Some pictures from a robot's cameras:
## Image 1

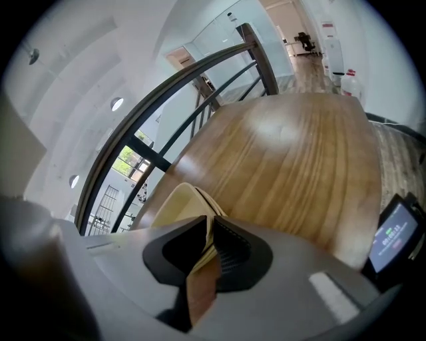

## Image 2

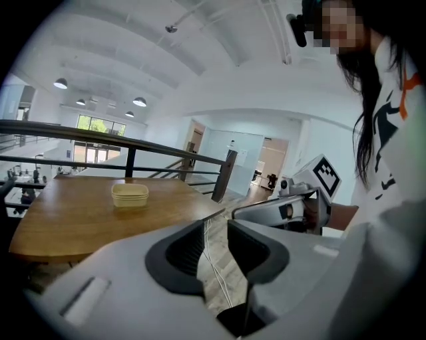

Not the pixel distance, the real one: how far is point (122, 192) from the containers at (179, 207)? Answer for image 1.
~6.459 m
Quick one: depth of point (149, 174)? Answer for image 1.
~0.464 m
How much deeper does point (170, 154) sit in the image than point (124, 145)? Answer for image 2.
~0.344 m
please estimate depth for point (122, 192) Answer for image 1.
~4.356 m
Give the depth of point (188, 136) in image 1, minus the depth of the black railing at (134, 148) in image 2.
1.314 m
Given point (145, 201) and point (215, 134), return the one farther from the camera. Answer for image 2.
Point (215, 134)
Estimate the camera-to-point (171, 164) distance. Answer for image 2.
~2.457 m
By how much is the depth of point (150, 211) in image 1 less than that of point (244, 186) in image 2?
3.171 m
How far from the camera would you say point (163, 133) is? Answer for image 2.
~3.878 m
